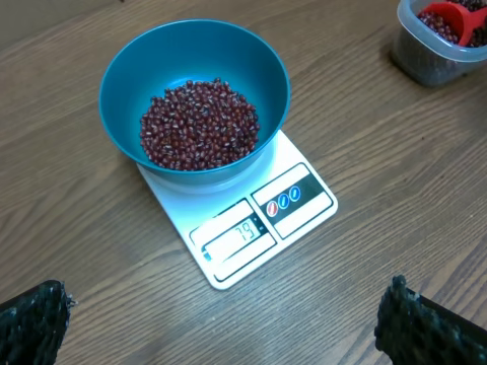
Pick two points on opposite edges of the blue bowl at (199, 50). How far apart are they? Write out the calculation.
Actual span ≈ 16.3 cm
Opposite edges: (125, 46), (263, 147)
Apparent span = √((263 − 125)² + (147 − 46)²) = 171 px
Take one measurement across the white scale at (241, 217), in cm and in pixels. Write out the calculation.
Actual span ≈ 15.1 cm
Opposite edges: (178, 230), (299, 152)
Apparent span = √((299 − 178)² + (230 − 152)²) = 144 px
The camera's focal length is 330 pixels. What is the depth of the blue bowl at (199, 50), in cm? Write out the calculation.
Depth = focal length × actual span / apparent span = 330 × 16.3 / 171 = 31.5 cm
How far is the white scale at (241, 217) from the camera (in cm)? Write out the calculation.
Depth = focal length × actual span / apparent span = 330 × 15.1 / 144 = 34.6 cm
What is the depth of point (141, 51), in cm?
32.0
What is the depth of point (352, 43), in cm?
45.1
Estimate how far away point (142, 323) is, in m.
0.306
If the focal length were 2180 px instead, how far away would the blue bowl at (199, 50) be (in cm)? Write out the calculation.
Depth = focal length × actual span / apparent span = 2180 × 16.3 / 171 = 207.8 cm
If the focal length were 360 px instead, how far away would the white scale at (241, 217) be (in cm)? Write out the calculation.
Depth = focal length × actual span / apparent span = 360 × 15.1 / 144 = 37.8 cm
